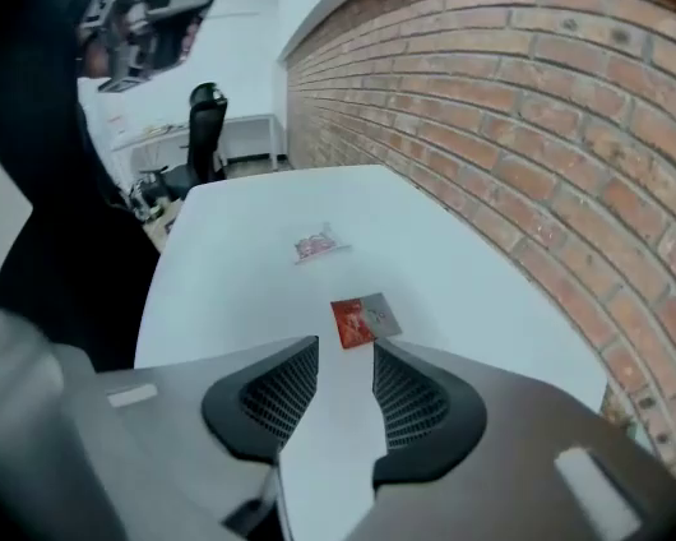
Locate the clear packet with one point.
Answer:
(315, 244)

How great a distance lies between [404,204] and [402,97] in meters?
0.337

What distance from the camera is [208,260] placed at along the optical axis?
259mm

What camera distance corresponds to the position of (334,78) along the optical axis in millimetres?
693

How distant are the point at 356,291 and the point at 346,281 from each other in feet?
0.066

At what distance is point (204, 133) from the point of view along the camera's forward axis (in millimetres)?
895

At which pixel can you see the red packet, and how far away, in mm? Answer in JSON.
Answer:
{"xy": [359, 319], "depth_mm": 215}

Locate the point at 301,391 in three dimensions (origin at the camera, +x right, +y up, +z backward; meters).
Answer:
(-0.021, -0.070, -0.102)

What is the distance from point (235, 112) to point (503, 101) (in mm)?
2930

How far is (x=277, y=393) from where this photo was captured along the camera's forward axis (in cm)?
8.1

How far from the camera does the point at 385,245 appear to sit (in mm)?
299

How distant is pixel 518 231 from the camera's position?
256 mm

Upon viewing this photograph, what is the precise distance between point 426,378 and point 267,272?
0.229 m

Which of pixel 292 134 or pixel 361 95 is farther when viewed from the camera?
pixel 292 134

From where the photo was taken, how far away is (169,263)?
24.8 centimetres

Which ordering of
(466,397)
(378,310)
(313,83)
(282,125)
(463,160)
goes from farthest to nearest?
1. (282,125)
2. (313,83)
3. (463,160)
4. (378,310)
5. (466,397)

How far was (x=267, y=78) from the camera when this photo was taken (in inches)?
65.95

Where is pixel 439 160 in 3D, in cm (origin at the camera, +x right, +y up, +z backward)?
(23.7, 25.5, -37.1)

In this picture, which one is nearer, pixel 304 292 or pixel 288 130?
pixel 304 292
